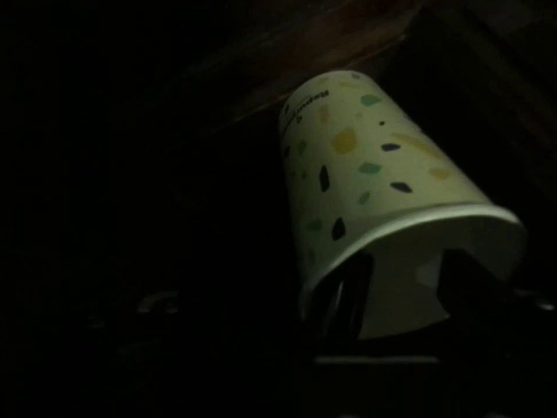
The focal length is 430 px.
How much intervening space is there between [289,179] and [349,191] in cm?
4.6

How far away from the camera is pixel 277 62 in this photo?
8.45 inches

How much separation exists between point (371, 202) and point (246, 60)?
4.12 inches

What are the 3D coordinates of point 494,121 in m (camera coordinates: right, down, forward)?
(0.083, -0.034, 0.171)

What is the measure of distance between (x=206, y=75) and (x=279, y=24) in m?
0.043

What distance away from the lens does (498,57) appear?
175 mm

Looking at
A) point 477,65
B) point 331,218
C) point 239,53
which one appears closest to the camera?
point 331,218

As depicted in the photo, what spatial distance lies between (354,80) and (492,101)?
65 millimetres

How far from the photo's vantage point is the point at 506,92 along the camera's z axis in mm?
168

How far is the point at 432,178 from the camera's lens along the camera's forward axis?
155 millimetres

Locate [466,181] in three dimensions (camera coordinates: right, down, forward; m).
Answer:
(0.068, -0.010, 0.161)

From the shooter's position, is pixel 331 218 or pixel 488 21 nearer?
pixel 331 218

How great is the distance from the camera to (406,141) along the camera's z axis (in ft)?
0.566

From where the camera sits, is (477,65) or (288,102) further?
(288,102)

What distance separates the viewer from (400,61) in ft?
0.730

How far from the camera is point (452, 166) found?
16.9cm

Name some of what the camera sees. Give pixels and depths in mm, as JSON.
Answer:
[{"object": "cup", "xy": [362, 162], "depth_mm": 166}]

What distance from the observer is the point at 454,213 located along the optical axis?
0.143m
